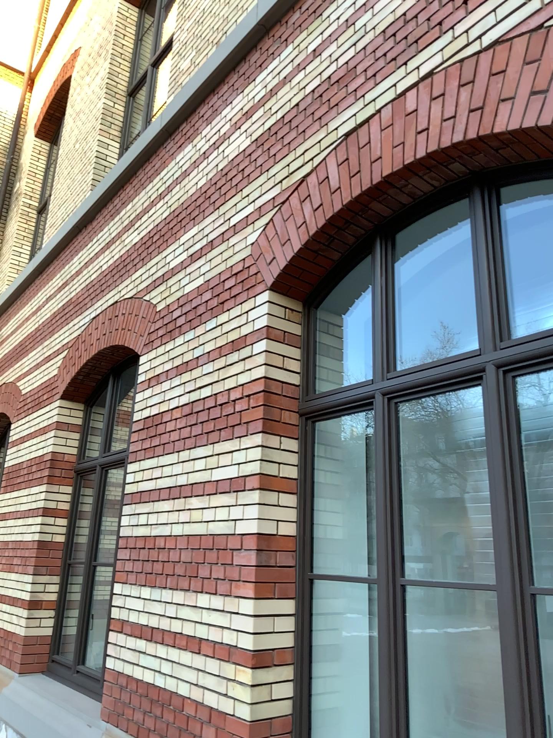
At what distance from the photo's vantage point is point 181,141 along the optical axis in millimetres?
4789

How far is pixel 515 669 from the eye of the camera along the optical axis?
201cm

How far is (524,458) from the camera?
2209 mm

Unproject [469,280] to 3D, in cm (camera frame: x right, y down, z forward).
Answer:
(104, -44, 329)

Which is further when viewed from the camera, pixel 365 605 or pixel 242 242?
pixel 242 242

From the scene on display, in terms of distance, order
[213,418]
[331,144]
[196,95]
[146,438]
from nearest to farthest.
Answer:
[331,144], [213,418], [146,438], [196,95]

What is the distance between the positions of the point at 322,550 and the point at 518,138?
2.14 metres

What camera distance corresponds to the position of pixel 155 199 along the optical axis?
16.4 ft

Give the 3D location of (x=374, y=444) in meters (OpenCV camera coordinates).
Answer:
(0.44, 0.37, 2.71)

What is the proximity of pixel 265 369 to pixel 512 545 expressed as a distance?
1.53m

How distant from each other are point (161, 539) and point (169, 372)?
1.07m

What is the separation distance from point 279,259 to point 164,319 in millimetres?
1332

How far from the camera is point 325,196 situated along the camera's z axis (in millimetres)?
3039

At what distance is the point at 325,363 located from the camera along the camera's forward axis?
11.5 feet

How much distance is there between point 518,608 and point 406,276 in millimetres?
2066

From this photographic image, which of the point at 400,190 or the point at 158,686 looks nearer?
the point at 400,190

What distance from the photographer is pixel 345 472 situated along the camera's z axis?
10.7 feet

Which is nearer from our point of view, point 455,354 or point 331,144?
point 455,354

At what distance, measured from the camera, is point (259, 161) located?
3648mm

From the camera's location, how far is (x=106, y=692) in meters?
3.75

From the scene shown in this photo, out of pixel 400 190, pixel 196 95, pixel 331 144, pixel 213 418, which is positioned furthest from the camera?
pixel 196 95

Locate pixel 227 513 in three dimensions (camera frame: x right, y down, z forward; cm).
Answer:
(-24, 78, 312)

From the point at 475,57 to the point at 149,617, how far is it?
3227 mm
